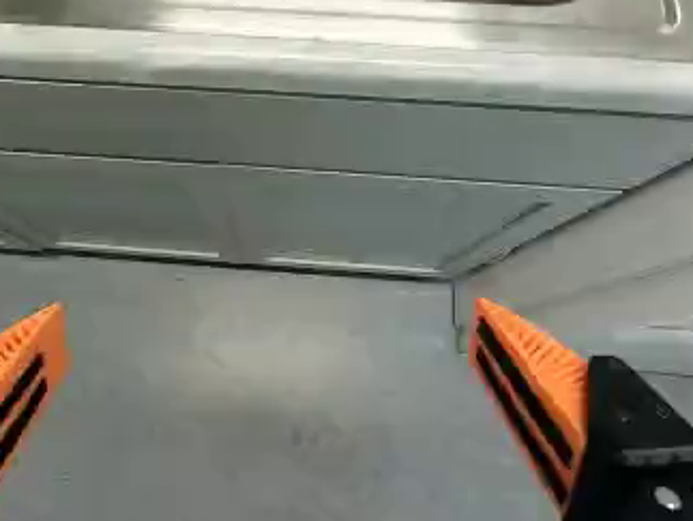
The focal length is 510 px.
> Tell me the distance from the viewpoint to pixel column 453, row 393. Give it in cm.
116.9 centimetres
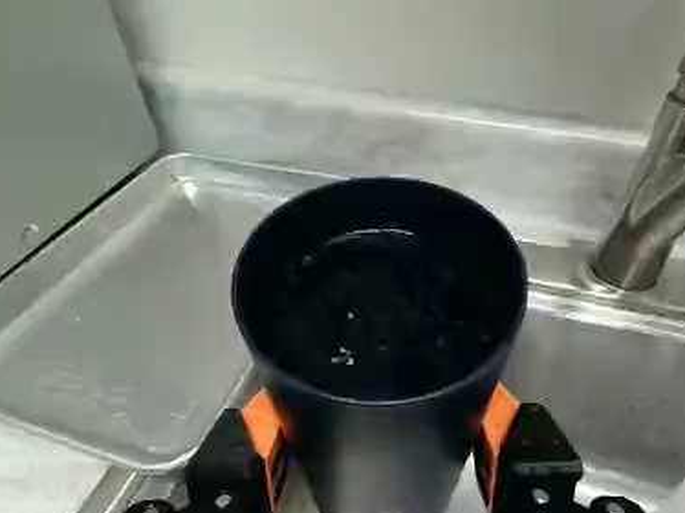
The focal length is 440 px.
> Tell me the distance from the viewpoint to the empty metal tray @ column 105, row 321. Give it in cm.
36.8 centimetres
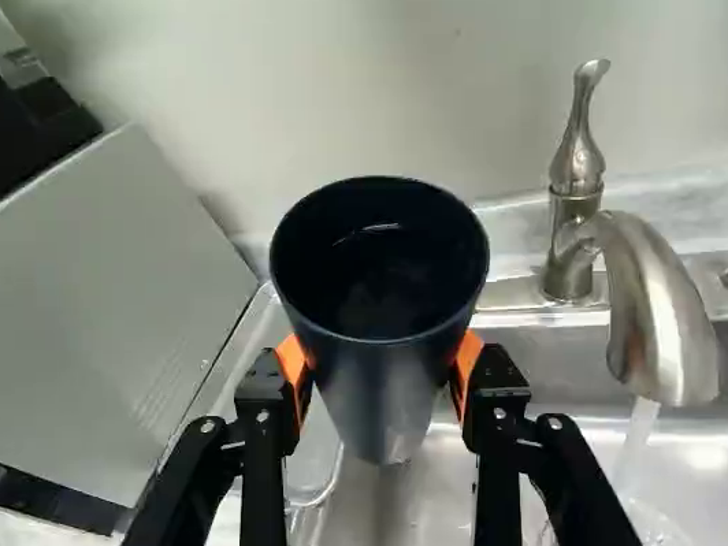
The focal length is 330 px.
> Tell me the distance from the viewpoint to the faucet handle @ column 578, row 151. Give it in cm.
29.1 centimetres
